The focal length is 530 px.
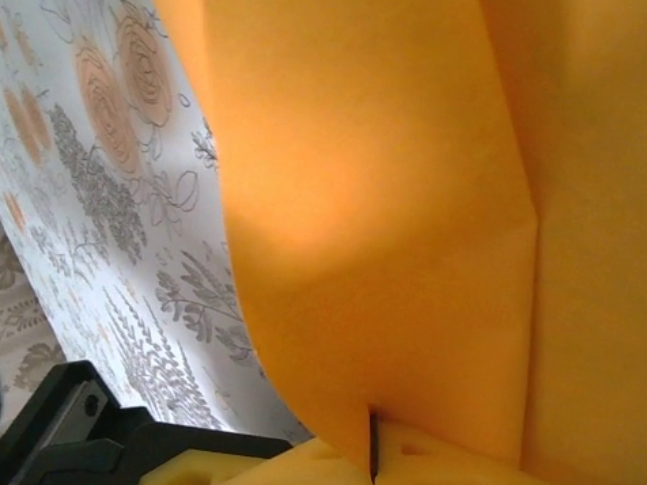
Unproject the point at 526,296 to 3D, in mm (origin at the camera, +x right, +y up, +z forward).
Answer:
(25, -7, 63)

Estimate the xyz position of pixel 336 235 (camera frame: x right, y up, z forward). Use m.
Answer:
(0.002, 0.001, 0.065)

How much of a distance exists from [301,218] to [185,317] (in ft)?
0.44

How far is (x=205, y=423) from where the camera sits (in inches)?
8.93

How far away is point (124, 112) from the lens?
156 mm

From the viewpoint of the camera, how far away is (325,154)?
6.2 cm

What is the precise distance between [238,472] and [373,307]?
2.81 inches

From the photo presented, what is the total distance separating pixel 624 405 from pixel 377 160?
0.131 ft

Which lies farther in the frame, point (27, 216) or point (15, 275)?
point (15, 275)

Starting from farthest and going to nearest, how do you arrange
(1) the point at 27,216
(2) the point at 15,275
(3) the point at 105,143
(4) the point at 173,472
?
(2) the point at 15,275, (1) the point at 27,216, (3) the point at 105,143, (4) the point at 173,472

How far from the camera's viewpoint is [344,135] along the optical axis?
0.198 ft

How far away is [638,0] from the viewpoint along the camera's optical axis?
0.04 m

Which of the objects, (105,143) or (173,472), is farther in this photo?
(105,143)

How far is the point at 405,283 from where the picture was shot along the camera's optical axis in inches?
2.63

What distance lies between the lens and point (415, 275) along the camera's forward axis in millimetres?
66

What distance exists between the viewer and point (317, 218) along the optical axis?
65mm

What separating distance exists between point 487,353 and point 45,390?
12.8 cm

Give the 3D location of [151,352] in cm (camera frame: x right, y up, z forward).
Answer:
(-8.0, -5.1, 25.4)

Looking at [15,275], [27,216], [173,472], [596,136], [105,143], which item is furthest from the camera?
[15,275]

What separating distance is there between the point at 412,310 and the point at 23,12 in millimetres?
198

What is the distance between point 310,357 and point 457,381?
2.0cm

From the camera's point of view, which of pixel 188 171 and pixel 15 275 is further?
pixel 15 275

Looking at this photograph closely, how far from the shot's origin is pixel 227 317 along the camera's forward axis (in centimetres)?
15.4
